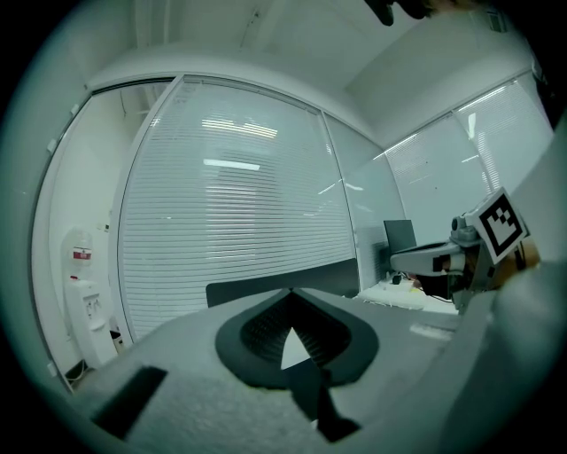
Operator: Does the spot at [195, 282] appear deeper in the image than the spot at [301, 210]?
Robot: No.
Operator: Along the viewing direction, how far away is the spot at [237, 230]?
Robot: 53.4 cm.
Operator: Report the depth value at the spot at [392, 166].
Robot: 151.6 cm.
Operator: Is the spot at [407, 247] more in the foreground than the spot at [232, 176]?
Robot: No.
